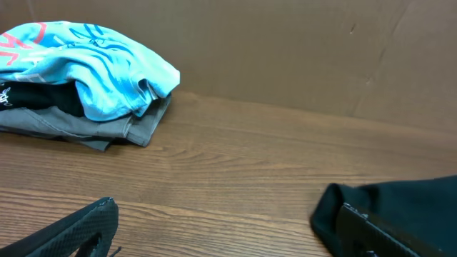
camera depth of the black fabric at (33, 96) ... 334 mm
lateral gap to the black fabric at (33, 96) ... left: 285 mm
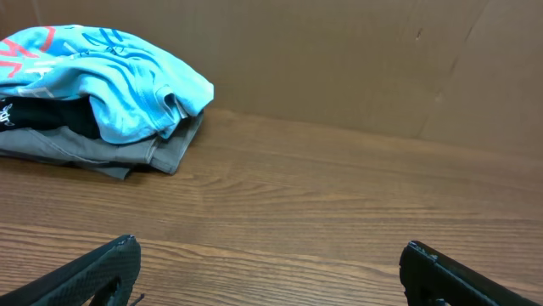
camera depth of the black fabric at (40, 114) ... 335 mm
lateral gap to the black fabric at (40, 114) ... left: 286 mm
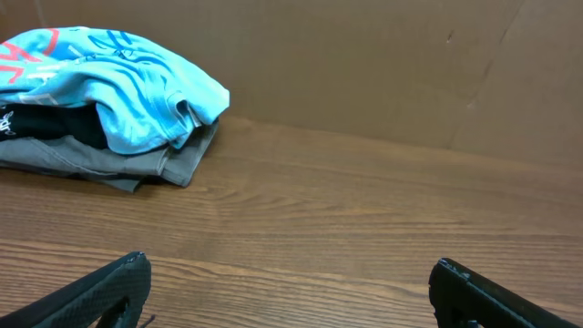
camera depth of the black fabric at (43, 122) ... 335 mm
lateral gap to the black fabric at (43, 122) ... left: 285 mm
